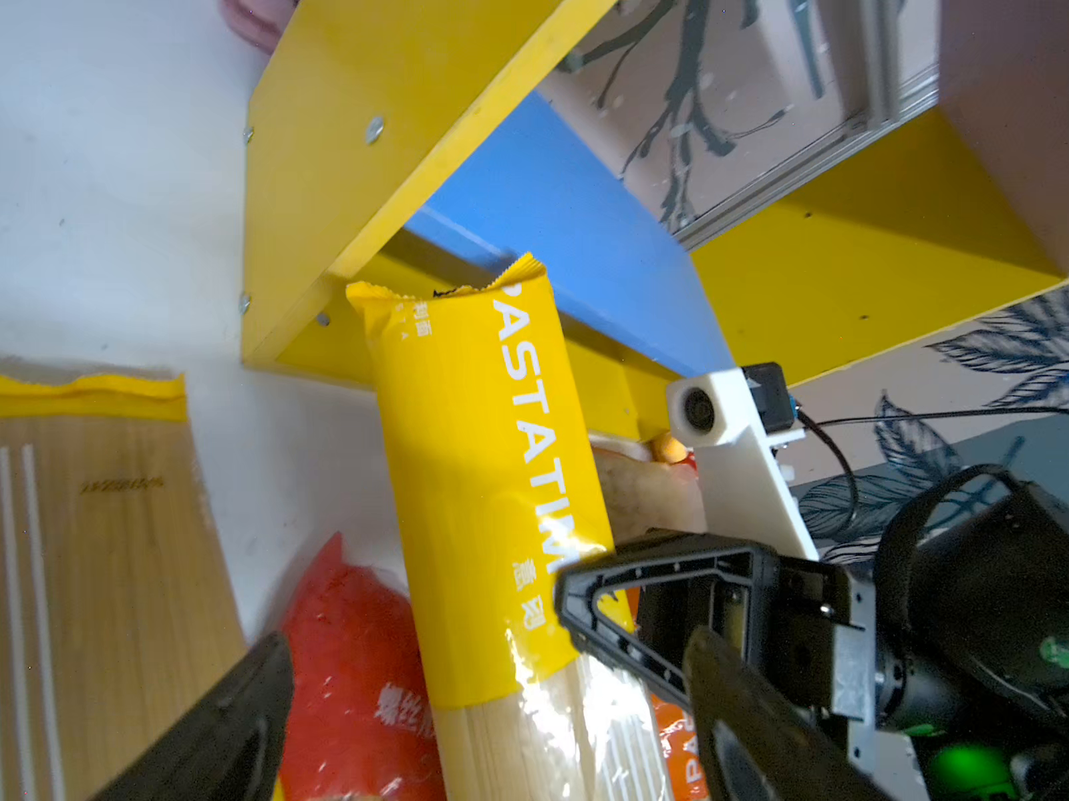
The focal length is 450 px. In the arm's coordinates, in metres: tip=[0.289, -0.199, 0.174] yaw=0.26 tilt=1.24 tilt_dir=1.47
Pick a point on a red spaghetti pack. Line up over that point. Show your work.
Red spaghetti pack: at (363, 738)
Going straight down, the gripper lands at: (200, 696)
Gap right in the image ≈ 0.053 m
Gap up in the image ≈ -0.013 m
Image right, in the arm's axes = (cos(yaw), sin(yaw)) = (cos(0.26), sin(0.26)) = (0.966, 0.257)
Image up, in the arm's axes = (-sin(yaw), cos(yaw)) = (-0.257, 0.966)
Move = gap right × image right + gap up × image up = 0.053 × (0.966, 0.257) + (-0.013) × (-0.257, 0.966) = (0.055, 0.001) m
Target = tip + move = (0.289, -0.199) + (0.055, 0.001) = (0.344, -0.198) m
Length of the move = √(0.055² + 0.001²) = 0.055 m
Already lined up (within 0.02 m)? 0.055 ≥ 0.02, so no
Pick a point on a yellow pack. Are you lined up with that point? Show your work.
Yellow pack: at (500, 510)
Going straight down, the gripper lands at: (200, 696)
Gap right in the image ≈ 0.043 m
Gap up in the image ≈ 0.051 m
Image right, in the arm's axes = (cos(yaw), sin(yaw)) = (cos(0.26), sin(0.26)) = (0.966, 0.257)
Image up, in the arm's axes = (-sin(yaw), cos(yaw)) = (-0.257, 0.966)
Move = gap right × image right + gap up × image up = 0.043 × (0.966, 0.257) + 0.051 × (-0.257, 0.966) = (0.028, 0.060) m
Target = tip + move = (0.289, -0.199) + (0.028, 0.060) = (0.317, -0.139) m
Length of the move = √(0.028² + 0.060²) = 0.066 m
Lined up (within 0.02 m)? 0.066 ≥ 0.02, so no
